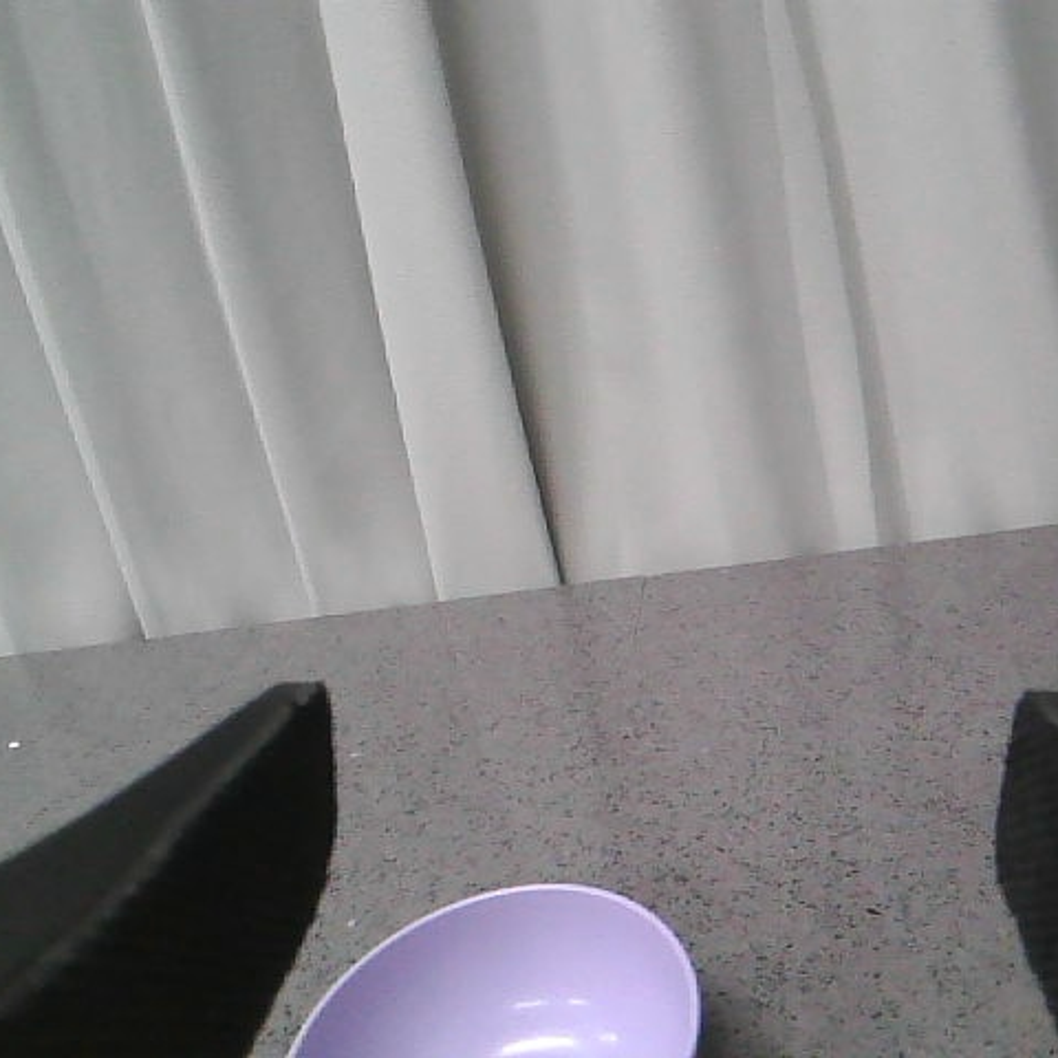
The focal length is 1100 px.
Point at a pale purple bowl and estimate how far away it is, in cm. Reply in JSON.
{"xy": [530, 970], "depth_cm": 40.3}
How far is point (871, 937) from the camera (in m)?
0.438
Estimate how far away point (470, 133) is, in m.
0.715
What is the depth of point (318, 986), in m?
0.462
